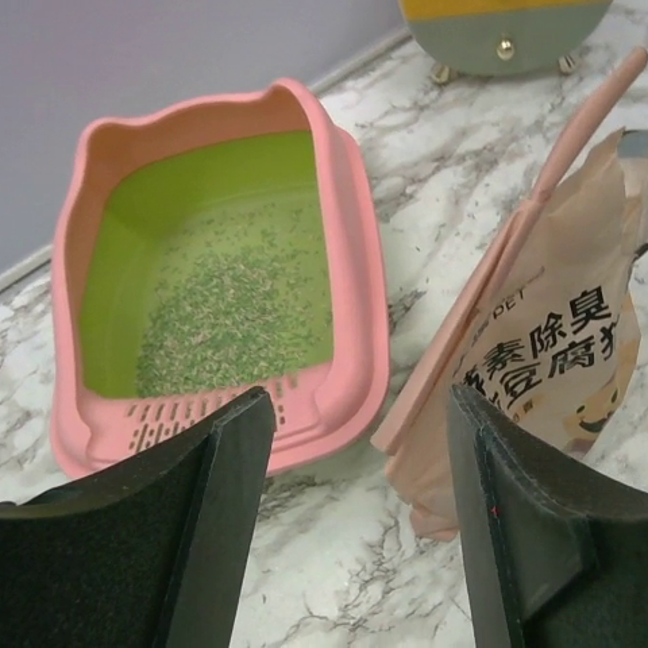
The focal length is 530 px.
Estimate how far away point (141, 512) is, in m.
0.068
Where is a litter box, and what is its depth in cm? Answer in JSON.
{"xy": [219, 270], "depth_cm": 57.2}
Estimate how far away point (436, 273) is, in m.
0.532
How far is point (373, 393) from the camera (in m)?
0.391
